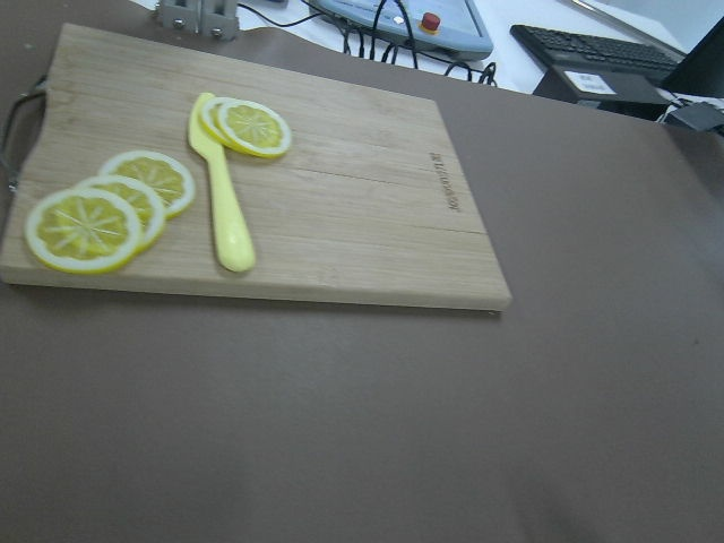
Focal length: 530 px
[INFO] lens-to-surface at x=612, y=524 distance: 0.33 m
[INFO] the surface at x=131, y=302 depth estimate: 0.31 m
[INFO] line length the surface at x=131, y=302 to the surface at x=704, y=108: 1.07 m
